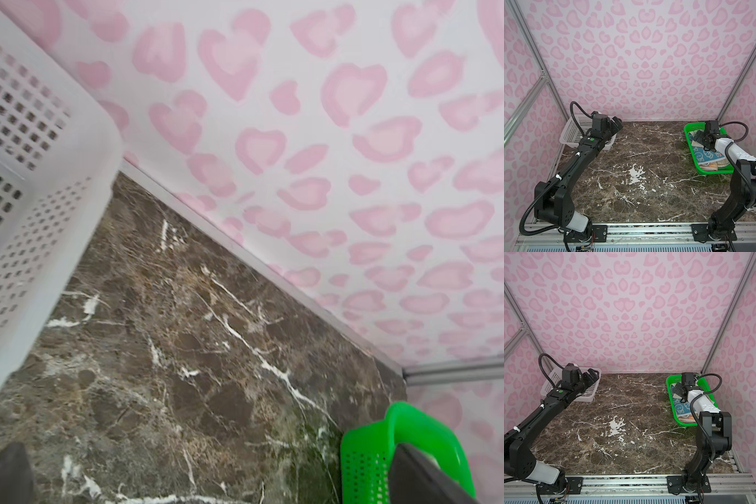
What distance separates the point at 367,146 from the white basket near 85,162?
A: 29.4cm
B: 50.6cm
A: 29.4cm
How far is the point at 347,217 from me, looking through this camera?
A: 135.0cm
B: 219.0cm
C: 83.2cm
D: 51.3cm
D: 51.3cm
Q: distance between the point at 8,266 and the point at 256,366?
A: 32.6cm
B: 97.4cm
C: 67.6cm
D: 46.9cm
A: 32.6cm
